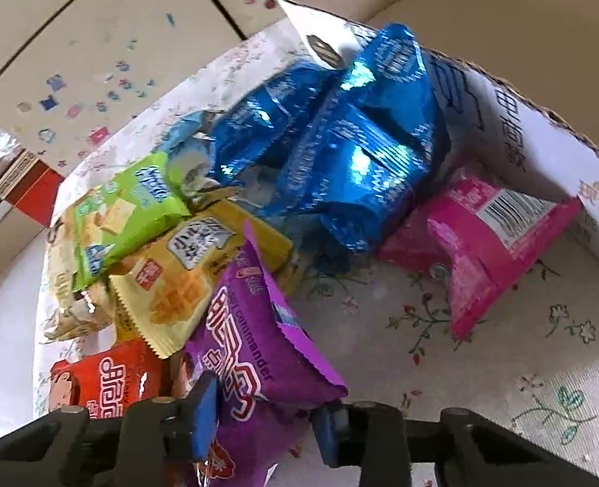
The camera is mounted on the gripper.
Of the purple packet @ x=253, y=359 and the open cardboard box @ x=557, y=44, the one in front from the camera's view is the purple packet.
For pixel x=104, y=312 versus the pink packet @ x=476, y=239, the deeper object is pixel x=104, y=312.
The distance between the lens and pixel x=513, y=43 is 0.218 m.
Between the purple packet @ x=253, y=359 and the open cardboard box @ x=557, y=44, the distance is 0.251 m.
